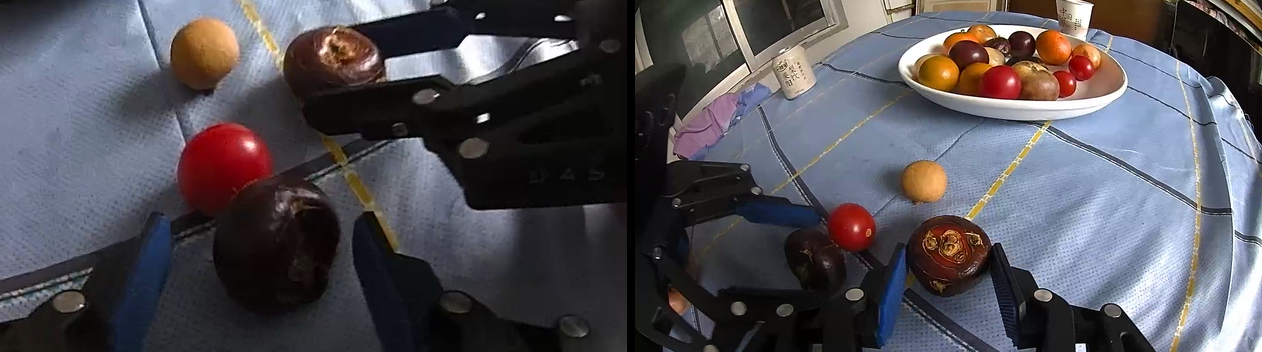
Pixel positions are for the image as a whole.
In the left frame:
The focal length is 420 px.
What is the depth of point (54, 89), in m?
0.17
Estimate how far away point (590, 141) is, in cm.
7.6
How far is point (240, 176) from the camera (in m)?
0.12
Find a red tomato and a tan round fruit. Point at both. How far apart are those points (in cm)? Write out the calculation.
Red tomato: pixel (224, 167), depth ≈ 12.3 cm
Tan round fruit: pixel (204, 53), depth ≈ 15.7 cm
Offset across the image ≈ 4.1 cm
Depth offset = 15.7 − 12.3 = 3.4 cm
Distance = √(offset across the image² + depth offset²) = √(4.1² + 3.4²) = 5.3 cm
